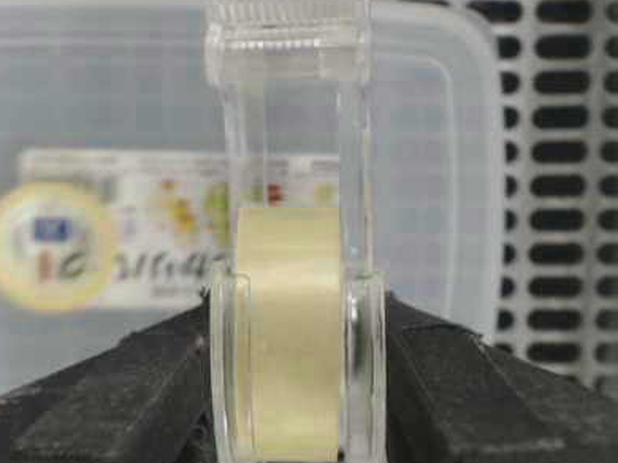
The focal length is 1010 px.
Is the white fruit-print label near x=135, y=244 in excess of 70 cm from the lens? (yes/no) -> no
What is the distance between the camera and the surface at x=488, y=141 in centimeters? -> 34.4 cm
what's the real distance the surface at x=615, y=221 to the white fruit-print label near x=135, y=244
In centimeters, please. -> 21.4 cm
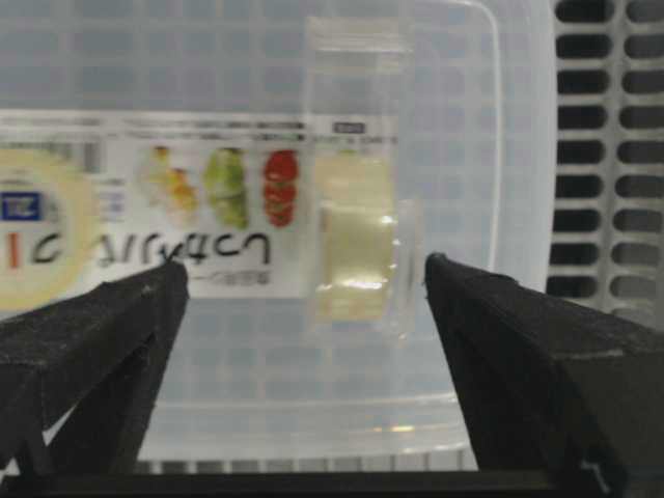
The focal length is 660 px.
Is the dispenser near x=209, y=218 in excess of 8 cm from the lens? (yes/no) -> yes
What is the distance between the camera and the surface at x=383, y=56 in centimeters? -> 19.0 cm
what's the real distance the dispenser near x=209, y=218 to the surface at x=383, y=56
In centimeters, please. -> 6.8 cm
